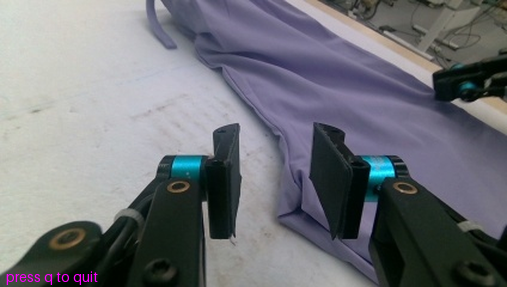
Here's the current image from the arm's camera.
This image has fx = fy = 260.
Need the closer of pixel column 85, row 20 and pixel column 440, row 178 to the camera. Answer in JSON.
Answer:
{"estimate": "pixel column 440, row 178"}
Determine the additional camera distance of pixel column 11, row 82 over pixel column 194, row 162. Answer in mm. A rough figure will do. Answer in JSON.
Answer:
{"estimate_mm": 89}
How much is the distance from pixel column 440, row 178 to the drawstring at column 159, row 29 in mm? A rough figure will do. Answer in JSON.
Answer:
{"estimate_mm": 285}
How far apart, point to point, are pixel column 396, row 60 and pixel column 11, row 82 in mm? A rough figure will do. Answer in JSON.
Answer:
{"estimate_mm": 420}
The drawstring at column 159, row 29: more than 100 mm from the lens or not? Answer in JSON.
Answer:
{"estimate": true}
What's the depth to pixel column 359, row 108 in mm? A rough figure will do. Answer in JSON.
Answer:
{"estimate_mm": 244}
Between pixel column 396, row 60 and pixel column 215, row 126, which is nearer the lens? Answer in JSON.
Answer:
{"estimate": "pixel column 215, row 126"}
